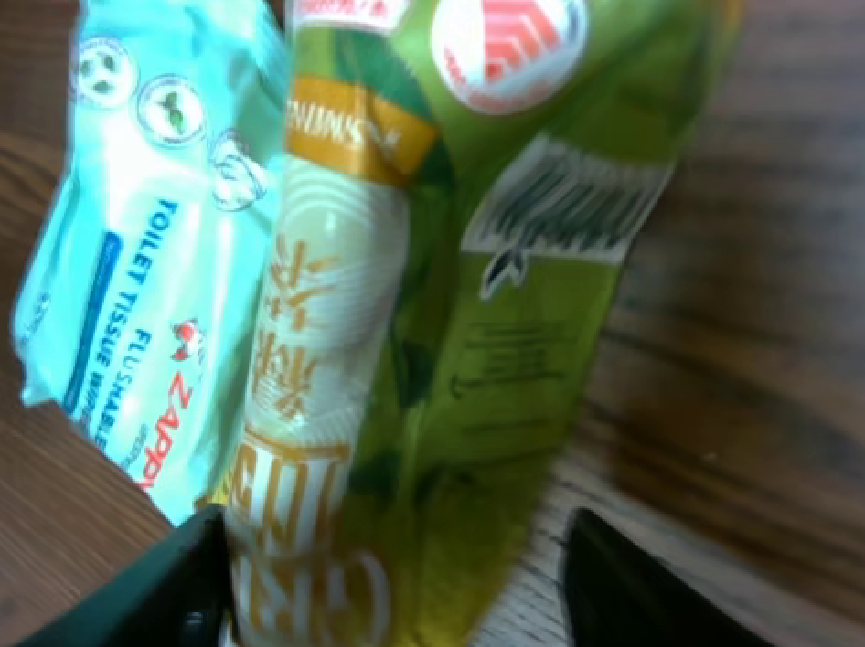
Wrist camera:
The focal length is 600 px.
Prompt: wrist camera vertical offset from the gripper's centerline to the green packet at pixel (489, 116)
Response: up 6.5 cm

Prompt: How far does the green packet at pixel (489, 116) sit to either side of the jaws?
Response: right 1.0 cm

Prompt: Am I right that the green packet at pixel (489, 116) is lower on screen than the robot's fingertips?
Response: no

